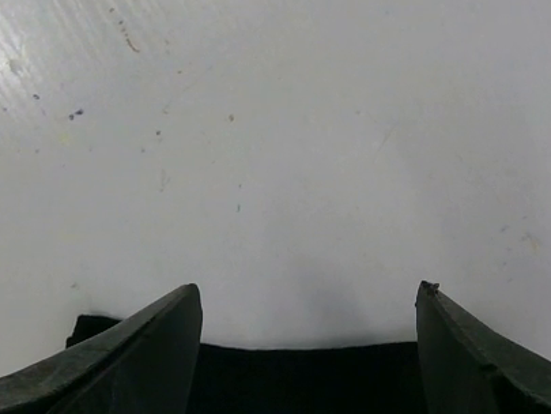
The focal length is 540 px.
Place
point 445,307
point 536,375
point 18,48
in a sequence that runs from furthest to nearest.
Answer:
1. point 18,48
2. point 445,307
3. point 536,375

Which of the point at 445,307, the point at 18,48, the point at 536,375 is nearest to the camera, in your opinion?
the point at 536,375

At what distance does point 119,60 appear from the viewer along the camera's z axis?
0.748 feet

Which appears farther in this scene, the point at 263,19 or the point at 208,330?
the point at 208,330

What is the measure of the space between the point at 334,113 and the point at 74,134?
4.36 inches

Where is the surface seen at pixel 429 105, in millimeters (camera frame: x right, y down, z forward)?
(71, -47, 245)

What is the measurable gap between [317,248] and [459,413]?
0.159m

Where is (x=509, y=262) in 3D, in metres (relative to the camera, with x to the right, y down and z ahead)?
(0.121, 0.028, 0.266)

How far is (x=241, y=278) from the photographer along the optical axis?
252mm

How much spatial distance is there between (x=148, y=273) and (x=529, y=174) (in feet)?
0.621

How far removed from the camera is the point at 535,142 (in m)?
0.253

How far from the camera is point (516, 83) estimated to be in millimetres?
247

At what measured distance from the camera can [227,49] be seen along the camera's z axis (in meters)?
0.231

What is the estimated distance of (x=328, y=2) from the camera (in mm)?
231

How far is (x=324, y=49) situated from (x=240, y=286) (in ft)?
0.373

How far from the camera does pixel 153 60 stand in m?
0.229

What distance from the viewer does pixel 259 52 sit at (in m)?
0.233

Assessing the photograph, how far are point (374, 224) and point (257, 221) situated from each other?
56 mm

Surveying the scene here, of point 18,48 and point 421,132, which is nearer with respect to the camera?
point 18,48

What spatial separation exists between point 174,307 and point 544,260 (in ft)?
0.712

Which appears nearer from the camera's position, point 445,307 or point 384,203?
point 445,307

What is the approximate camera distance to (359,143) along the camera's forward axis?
245 millimetres

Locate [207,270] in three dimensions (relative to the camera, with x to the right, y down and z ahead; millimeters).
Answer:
(-31, 29, 250)
